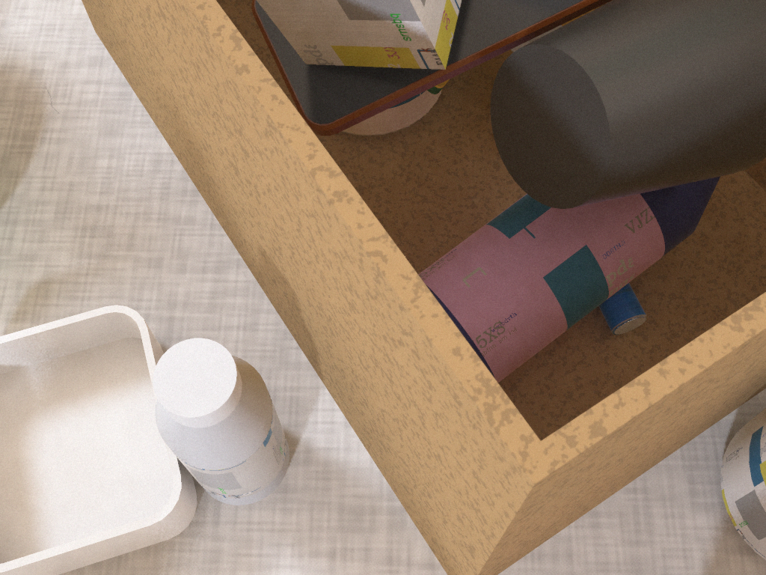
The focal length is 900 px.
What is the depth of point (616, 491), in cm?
41.0
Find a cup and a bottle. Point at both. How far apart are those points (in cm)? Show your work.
Cup: pixel (634, 100), depth ~ 29.9 cm
Bottle: pixel (220, 421), depth ~ 33.2 cm
Difference in the image plane ~ 18.1 cm
Depth difference = 33.2 - 29.9 = 3.3 cm
Straight-line distance = sqrt(difference in the image plane**2 + depth difference**2) = sqrt(18.1**2 + 3.3**2) = 18.4 cm
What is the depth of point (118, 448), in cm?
42.4
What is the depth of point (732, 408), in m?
0.41
